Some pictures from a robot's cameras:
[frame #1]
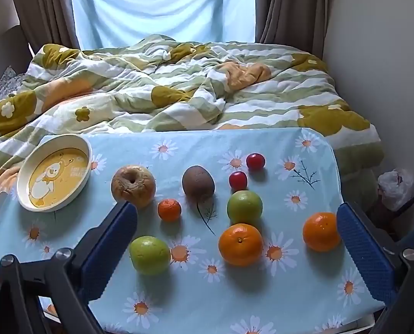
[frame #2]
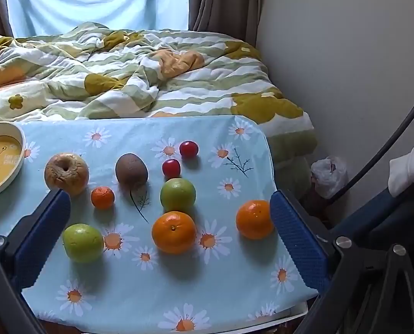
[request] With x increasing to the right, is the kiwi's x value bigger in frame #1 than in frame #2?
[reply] yes
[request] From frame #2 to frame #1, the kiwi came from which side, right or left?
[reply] left
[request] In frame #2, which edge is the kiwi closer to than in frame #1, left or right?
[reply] left
